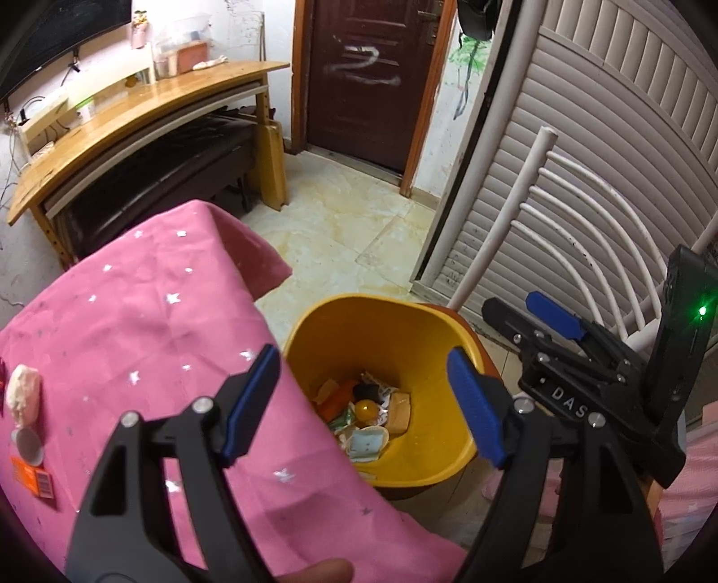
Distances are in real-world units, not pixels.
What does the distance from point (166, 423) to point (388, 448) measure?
42.3 centimetres

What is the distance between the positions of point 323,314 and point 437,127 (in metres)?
1.290

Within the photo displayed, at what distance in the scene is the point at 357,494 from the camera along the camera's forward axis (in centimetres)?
11.8

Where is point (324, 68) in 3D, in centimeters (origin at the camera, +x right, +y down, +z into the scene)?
(-24.3, -132.9, 132.0)

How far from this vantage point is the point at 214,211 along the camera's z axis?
0.252 metres

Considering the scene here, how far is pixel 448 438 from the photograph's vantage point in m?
0.319

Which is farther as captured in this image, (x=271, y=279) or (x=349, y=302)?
(x=271, y=279)

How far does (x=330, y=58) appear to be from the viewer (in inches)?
49.46

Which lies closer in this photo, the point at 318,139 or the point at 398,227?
the point at 398,227

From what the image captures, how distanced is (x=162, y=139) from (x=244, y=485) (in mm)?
1355

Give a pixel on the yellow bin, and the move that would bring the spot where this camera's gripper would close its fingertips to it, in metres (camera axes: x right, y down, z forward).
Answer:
[314, 332], offset (-0.062, 0.027, 0.212)

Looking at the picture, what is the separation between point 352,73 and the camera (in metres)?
1.281

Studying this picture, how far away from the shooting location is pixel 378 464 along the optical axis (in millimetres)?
382

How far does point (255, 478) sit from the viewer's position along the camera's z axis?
0.113 meters

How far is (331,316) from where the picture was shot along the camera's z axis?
345mm

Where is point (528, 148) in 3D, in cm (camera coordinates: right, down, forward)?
(40.8, -33.5, 53.8)

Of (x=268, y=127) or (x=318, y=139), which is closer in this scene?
(x=268, y=127)

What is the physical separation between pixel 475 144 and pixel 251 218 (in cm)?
116.0
